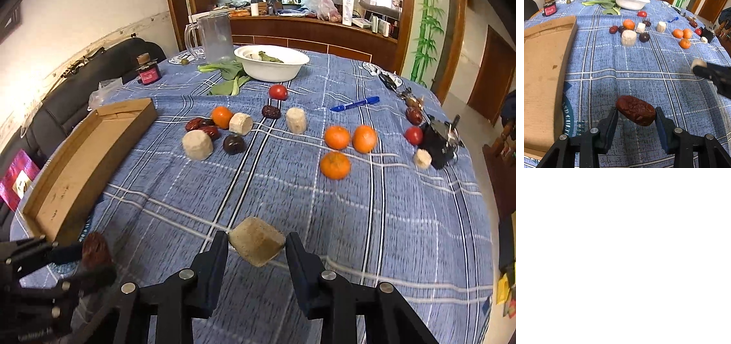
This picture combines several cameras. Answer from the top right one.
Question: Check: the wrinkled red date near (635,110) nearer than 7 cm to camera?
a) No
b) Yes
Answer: a

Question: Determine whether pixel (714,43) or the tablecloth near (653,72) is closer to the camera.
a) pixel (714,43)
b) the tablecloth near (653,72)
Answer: b

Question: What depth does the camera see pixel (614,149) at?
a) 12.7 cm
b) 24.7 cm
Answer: a

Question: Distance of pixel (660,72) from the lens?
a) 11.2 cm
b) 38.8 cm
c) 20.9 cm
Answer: c

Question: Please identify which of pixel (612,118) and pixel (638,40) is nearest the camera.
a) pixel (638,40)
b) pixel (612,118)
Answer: b

